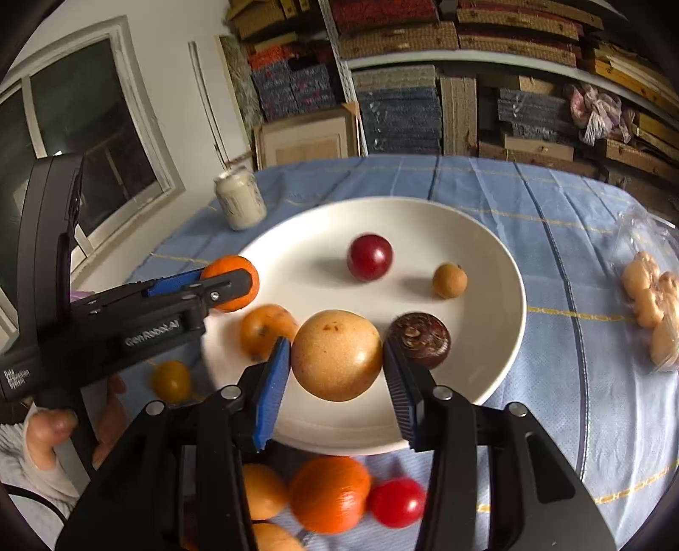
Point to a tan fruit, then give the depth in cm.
(x=336, y=355), 10.6 cm

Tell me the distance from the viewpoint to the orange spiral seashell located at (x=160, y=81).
I can't spot any orange spiral seashell.

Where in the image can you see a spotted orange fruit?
(x=267, y=331)

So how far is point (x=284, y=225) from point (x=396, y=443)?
About 24.3 cm apart.

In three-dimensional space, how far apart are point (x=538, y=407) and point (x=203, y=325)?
Straight line: 20.8 cm.

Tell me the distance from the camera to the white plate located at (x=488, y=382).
I'd say 11.4 cm.

